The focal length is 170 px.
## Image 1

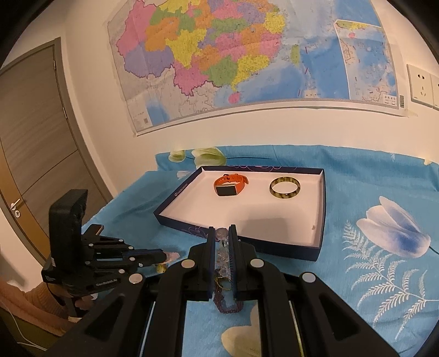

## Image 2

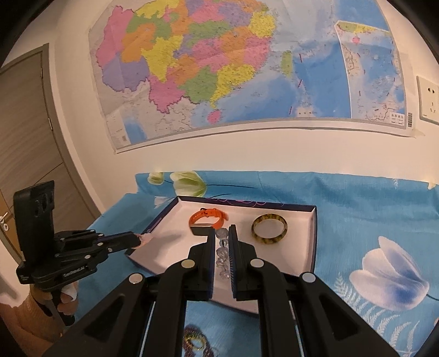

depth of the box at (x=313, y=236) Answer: 8.5 inches.
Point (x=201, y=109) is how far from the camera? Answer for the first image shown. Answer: 17.3 inches.
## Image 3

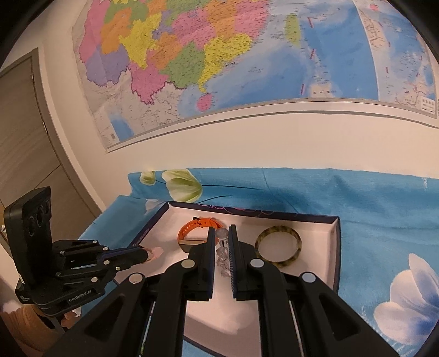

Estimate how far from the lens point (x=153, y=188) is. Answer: 17.8 inches.
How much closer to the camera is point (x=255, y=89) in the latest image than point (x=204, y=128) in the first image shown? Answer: 10.4 inches.
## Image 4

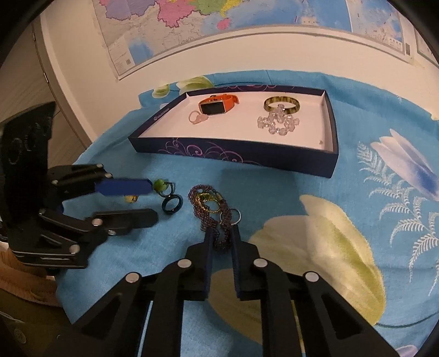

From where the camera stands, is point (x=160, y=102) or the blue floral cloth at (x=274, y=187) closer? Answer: The blue floral cloth at (x=274, y=187).
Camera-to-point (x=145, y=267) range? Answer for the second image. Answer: 8.8 inches.
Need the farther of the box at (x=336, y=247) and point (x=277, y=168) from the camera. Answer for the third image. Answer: Point (x=277, y=168).
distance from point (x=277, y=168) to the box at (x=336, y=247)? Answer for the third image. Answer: 6.3 inches.
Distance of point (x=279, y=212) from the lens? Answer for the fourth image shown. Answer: 5.2 inches.
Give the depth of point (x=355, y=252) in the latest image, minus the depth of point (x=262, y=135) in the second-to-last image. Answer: -6.5 inches.
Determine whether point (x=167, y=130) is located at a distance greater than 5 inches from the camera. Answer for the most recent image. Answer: Yep.
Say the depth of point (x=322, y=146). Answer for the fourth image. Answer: 6.6 inches.
